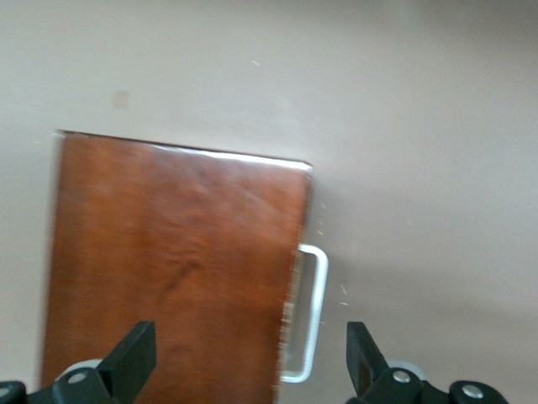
fingers to the handle at column 313, row 311 how far
Roughly is fine.
Answer:
About 393 mm
